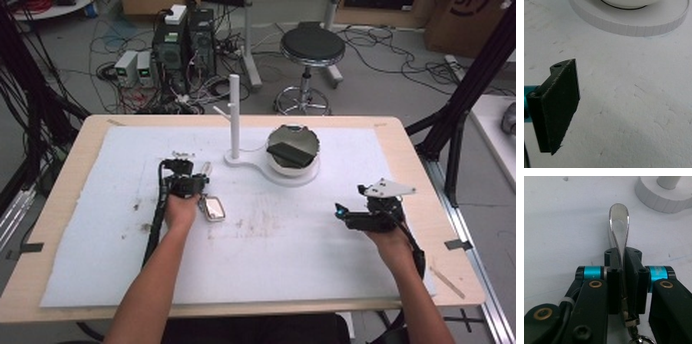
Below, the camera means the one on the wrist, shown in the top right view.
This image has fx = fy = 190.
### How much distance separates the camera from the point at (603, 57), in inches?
7.7 in

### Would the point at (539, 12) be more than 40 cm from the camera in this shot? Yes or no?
no

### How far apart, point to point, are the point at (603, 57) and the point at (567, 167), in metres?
0.108 m

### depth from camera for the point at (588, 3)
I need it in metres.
0.227 m

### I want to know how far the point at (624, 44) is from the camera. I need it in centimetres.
20.8 cm

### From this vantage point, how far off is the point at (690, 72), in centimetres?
18.8 cm

